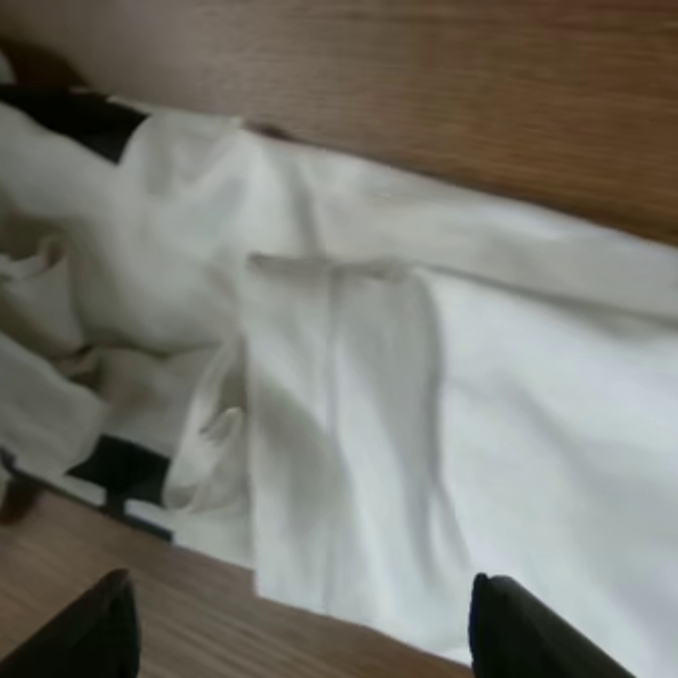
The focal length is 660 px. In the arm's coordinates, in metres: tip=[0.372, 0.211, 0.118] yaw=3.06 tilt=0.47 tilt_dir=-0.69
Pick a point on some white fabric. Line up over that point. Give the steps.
White fabric: at (543, 403)
Spot straight below the gripper: (459, 429)
Gap right in the picture ≈ 0.022 m
Gap up in the picture ≈ 0.010 m
Picture right, in the arm's axes = (cos(yaw), sin(yaw)) = (cos(3.06), sin(3.06)) = (-0.997, 0.082)
Picture up, in the arm's axes = (-sin(yaw), cos(yaw)) = (-0.082, -0.997)
Move = gap right * picture right + gap up * picture up = 0.022 * (-0.997, 0.082) + 0.010 * (-0.082, -0.997) = (-0.023, -0.008) m
Goal = tip + move = (0.372, 0.211) + (-0.023, -0.008) = (0.349, 0.203) m
Distance to move = sqrt((-0.023)^2 + (-0.008)^2) = 0.024 m
Lined up before the move (within 0.02 m)? 0.024 >= 0.02, so no
